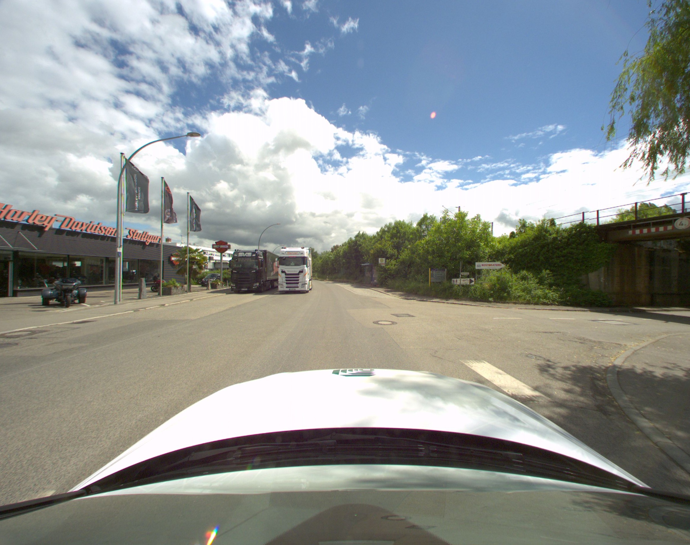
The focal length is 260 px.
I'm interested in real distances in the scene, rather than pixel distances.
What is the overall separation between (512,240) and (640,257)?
26.0 feet

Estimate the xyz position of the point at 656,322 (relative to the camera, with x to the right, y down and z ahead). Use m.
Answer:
(13.65, 2.29, 11.51)

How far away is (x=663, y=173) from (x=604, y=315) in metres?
10.5

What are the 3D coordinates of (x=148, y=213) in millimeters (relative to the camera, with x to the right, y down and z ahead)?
(-12033, -3399, 15393)

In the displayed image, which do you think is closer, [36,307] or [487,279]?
[36,307]

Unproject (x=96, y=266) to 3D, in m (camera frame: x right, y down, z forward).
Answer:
(-21.82, -0.40, 22.26)

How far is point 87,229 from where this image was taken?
742 inches

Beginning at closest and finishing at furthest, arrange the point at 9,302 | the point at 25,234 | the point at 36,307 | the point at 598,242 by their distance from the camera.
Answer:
the point at 36,307, the point at 9,302, the point at 25,234, the point at 598,242

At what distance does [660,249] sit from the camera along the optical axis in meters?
19.0

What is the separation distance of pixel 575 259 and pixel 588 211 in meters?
3.50

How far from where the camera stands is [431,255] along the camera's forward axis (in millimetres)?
22595

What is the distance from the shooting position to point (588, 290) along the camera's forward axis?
57.9ft

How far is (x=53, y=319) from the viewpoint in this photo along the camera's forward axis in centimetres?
883

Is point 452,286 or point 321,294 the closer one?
point 452,286

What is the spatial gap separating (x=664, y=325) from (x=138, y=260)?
35566mm

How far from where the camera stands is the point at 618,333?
8.36m

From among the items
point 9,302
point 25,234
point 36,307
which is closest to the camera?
point 36,307

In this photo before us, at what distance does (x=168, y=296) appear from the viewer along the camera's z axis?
17802mm

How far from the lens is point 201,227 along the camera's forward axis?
72.9 ft

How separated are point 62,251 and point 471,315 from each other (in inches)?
1009

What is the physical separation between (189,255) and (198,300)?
743cm

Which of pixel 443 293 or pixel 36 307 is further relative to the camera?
pixel 443 293

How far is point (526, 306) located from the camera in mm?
15810
